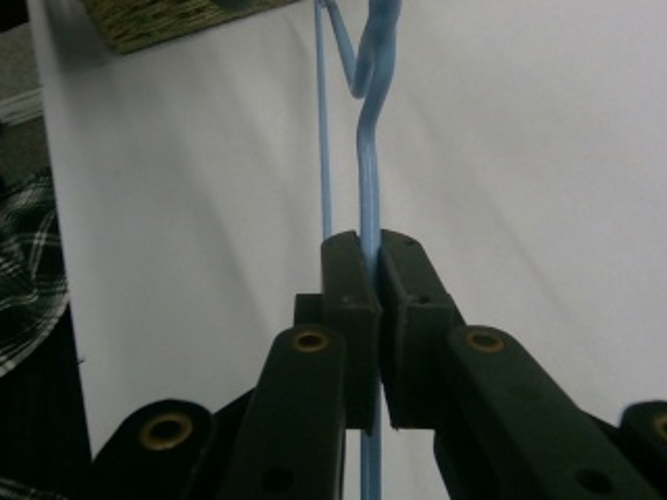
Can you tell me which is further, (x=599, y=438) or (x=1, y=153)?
(x=1, y=153)

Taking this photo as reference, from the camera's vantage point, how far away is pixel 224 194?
26.2cm

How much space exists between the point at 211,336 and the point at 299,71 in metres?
0.180

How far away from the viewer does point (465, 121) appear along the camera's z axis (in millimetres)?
277

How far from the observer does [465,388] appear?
0.210 ft

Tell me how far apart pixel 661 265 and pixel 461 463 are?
0.744ft

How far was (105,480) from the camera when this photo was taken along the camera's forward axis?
4.8 centimetres

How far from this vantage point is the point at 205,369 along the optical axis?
0.730ft

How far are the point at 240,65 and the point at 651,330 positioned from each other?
283mm

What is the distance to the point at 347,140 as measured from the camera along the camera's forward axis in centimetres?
27.4

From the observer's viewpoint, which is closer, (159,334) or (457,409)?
(457,409)

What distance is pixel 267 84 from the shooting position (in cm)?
29.4

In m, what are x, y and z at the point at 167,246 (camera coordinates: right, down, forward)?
(-0.092, -0.002, 0.250)

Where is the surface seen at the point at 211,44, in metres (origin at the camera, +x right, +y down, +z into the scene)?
(-0.084, -0.142, 0.310)

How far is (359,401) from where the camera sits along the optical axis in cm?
7.9

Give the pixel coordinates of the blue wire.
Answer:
(363, 157)

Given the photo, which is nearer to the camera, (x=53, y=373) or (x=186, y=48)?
(x=53, y=373)

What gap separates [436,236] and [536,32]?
0.560ft
